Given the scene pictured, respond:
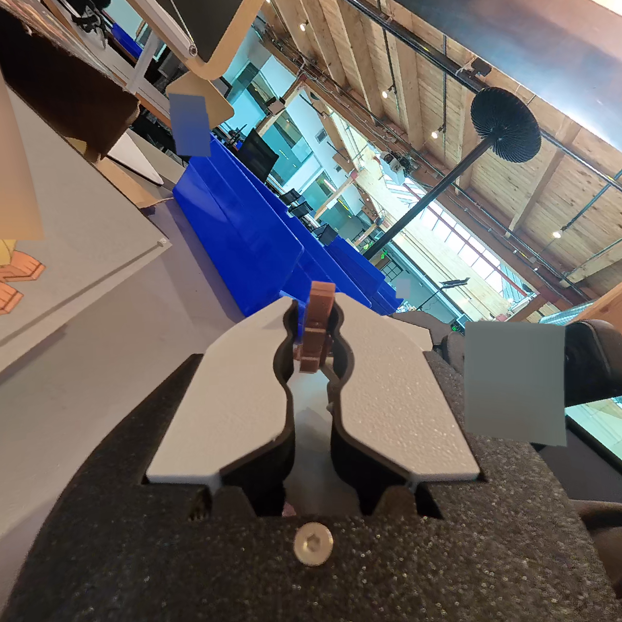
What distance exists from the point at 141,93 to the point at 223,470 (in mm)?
1935

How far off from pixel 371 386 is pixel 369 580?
43 millimetres

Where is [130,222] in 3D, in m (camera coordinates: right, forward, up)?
(-0.083, 0.154, 0.041)

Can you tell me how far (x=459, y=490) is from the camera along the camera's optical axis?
0.059 meters

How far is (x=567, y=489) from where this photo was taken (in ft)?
2.488

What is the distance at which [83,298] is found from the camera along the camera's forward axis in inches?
4.10

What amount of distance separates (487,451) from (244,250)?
1.146 ft

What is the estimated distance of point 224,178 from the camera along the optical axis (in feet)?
1.399

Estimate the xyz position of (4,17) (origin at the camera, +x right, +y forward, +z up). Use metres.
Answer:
(-0.203, 0.226, 0.193)

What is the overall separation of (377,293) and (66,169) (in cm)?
98.6

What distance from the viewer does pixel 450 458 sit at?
0.065 metres

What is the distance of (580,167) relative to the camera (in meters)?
3.639

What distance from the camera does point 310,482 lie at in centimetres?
23.4

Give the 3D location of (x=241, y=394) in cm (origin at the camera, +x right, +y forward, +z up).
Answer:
(-1.7, 8.1, -2.1)

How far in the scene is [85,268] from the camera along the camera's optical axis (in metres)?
0.112

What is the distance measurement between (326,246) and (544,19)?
221.4cm

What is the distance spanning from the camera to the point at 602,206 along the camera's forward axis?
3797mm

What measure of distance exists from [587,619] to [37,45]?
43.0 centimetres
